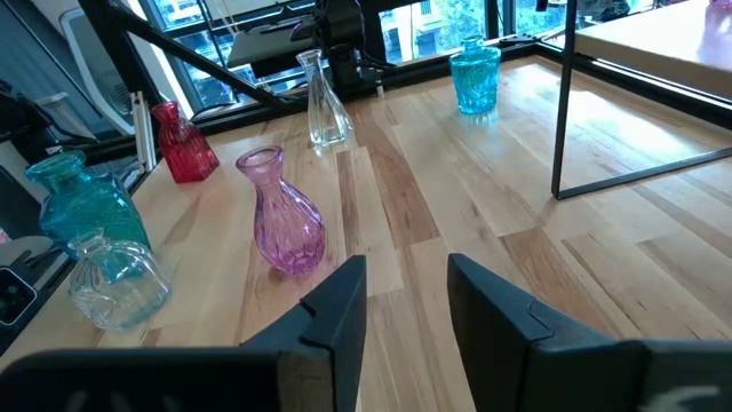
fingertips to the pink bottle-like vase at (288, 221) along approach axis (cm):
18
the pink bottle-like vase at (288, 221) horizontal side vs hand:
left
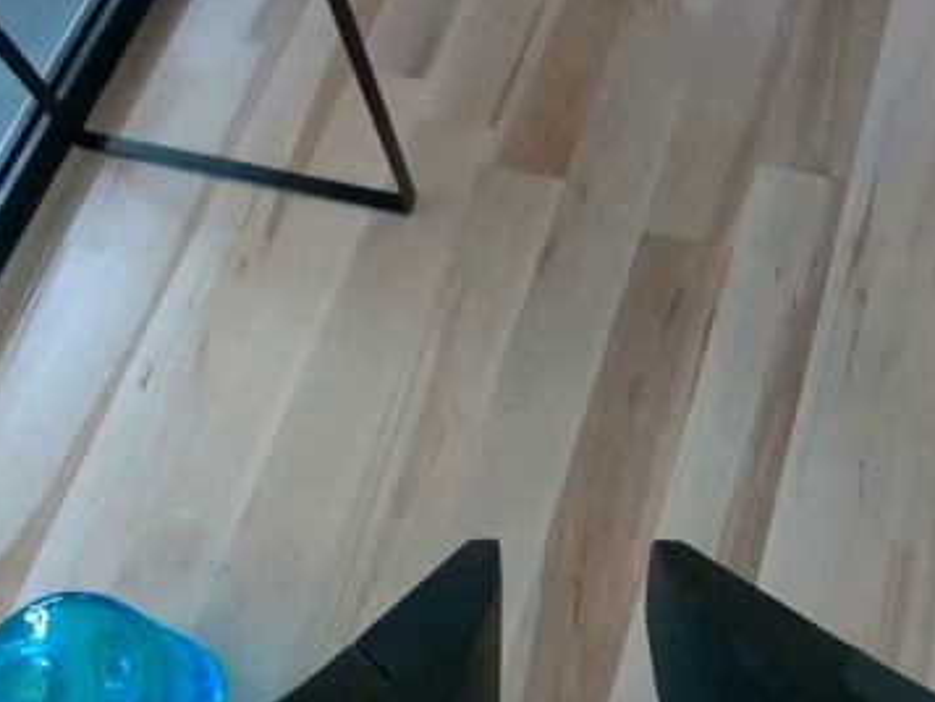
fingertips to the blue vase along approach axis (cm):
14
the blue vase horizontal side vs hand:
left
